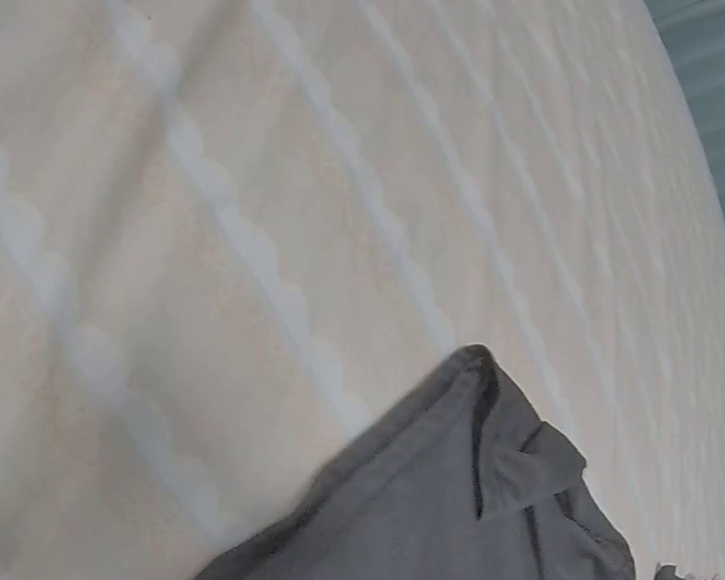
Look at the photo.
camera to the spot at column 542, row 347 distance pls That's 12.6 in.
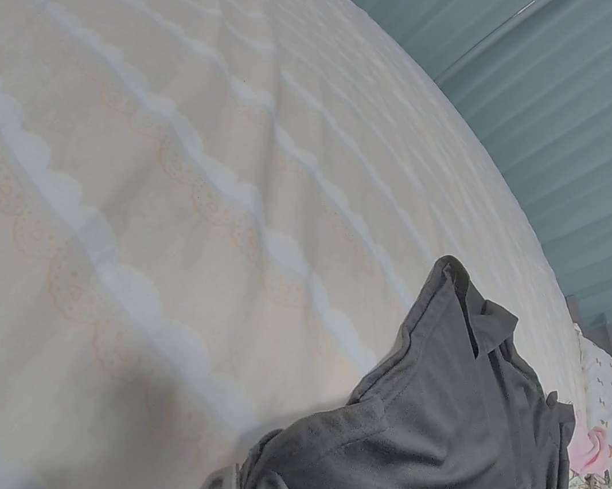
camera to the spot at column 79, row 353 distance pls That's 3.0 in.
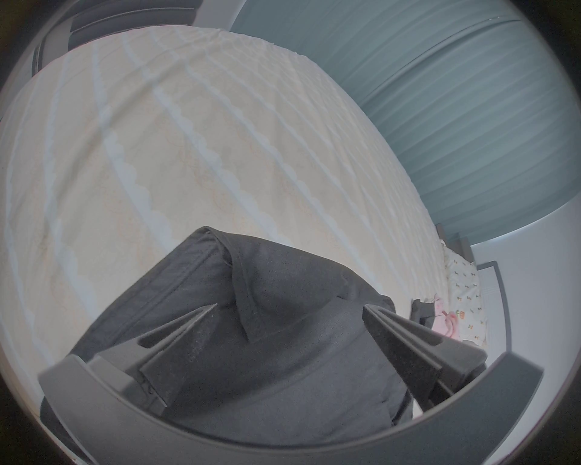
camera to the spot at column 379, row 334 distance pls That's 2.6 in.
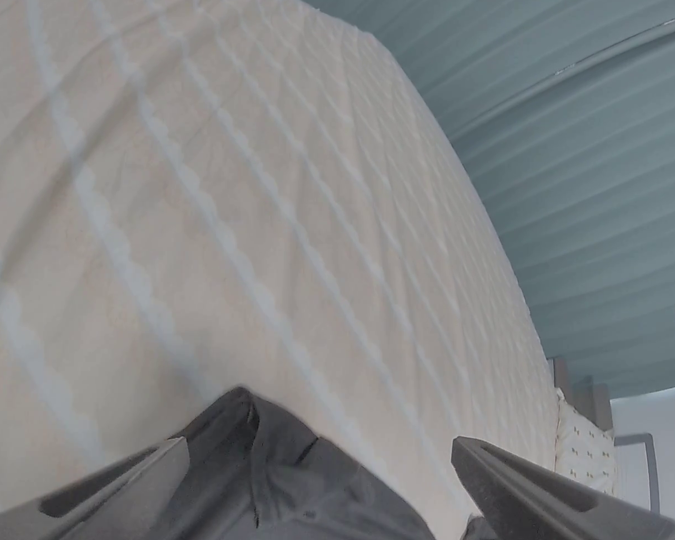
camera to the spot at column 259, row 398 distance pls That's 7.3 in.
